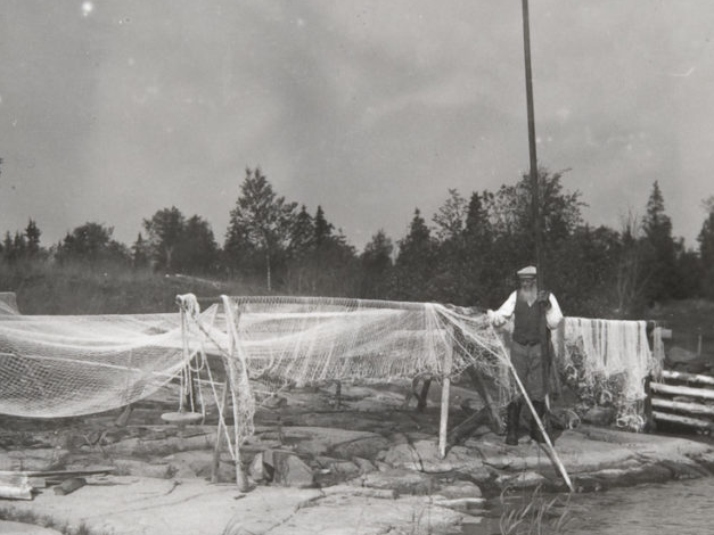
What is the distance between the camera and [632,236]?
120ft

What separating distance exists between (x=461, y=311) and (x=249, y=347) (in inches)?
118

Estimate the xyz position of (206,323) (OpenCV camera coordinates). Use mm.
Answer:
(-1536, 580, 10323)

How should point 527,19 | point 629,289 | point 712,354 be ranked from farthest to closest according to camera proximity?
point 712,354, point 629,289, point 527,19

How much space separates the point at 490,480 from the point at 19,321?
5621 mm

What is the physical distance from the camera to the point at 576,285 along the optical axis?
25878mm

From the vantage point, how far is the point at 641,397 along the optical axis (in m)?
17.6

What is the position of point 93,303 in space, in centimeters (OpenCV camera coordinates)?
(-629, 87, 2431)

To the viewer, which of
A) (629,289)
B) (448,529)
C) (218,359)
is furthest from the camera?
(629,289)

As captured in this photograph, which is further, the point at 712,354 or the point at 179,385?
the point at 712,354

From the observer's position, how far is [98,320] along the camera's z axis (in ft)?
36.3

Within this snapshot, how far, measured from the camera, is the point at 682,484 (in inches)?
503

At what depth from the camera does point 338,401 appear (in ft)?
48.6

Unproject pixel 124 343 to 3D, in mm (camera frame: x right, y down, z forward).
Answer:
(-2507, 822, 10941)

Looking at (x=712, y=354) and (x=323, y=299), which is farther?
(x=712, y=354)

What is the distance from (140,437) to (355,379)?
2.92m

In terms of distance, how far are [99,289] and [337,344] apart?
54.6 feet

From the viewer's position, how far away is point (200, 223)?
61.2m

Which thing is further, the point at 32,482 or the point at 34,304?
the point at 34,304

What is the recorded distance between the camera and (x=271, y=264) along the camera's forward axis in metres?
49.6

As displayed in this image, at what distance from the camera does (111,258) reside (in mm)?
34622

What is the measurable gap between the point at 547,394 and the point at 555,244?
1552 centimetres

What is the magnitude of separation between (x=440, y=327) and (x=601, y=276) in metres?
17.5
